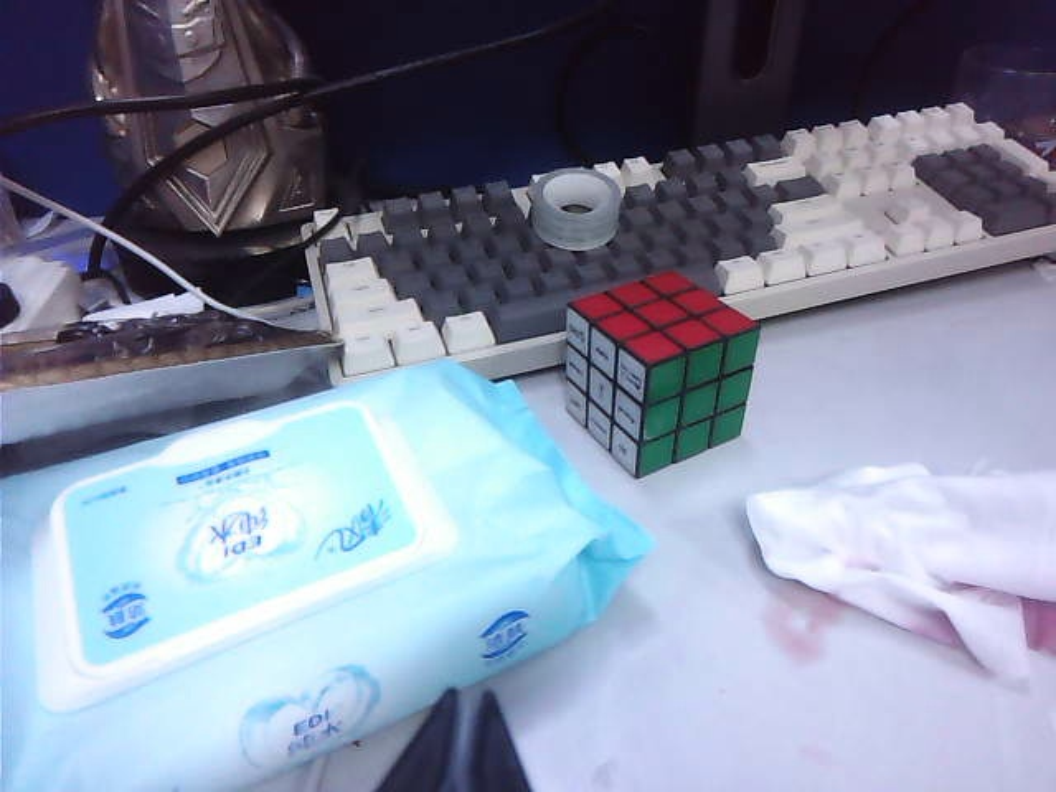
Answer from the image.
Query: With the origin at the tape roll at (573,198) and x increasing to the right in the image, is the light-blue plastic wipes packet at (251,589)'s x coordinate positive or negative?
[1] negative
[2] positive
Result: 1
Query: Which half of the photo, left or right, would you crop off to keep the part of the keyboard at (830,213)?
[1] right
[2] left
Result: 2
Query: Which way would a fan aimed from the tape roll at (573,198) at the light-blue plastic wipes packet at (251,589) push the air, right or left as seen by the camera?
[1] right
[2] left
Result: 2
